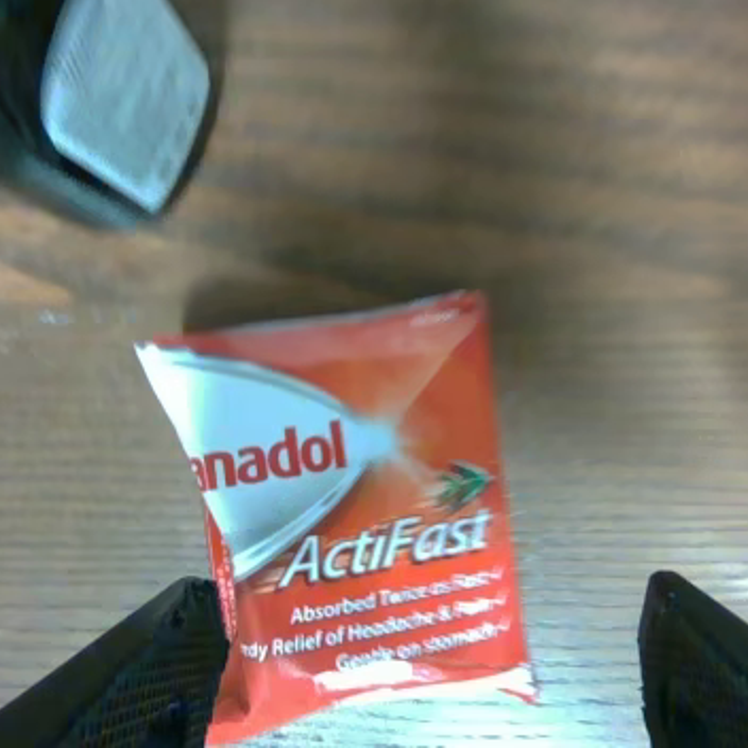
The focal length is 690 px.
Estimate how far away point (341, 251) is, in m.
0.168
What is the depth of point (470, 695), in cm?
16.5
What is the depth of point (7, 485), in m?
0.166
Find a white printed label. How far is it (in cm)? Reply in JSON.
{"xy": [126, 75], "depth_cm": 12.2}
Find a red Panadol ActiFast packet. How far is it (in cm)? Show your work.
Pixel: (330, 409)
Endpoints: (310, 320), (363, 699)
Span in the image = √((363 − 310)² + (699 − 320)²) = 383 px
Real span ≈ 7.1 cm
Distance = focal length × real span / span in the image = 690 × 7.1 / 383 = 12.8 cm
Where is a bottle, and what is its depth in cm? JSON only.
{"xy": [37, 77], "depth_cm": 10.2}
